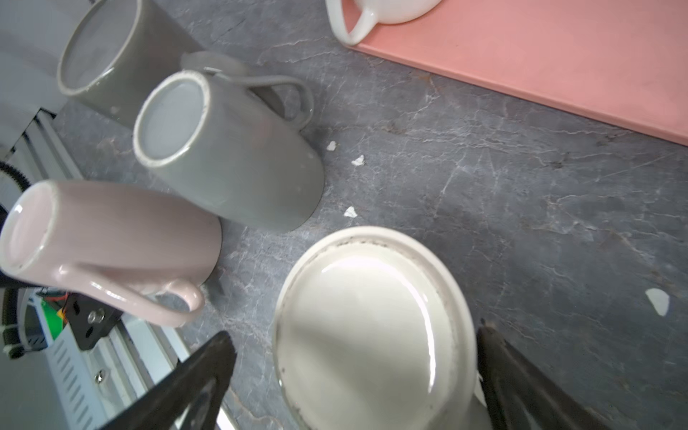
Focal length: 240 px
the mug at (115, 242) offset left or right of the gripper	15.1 cm to the left.
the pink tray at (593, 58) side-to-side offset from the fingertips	16.3 cm to the right.
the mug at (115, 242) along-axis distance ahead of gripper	6.9 cm.
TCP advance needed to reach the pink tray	12.3 cm.
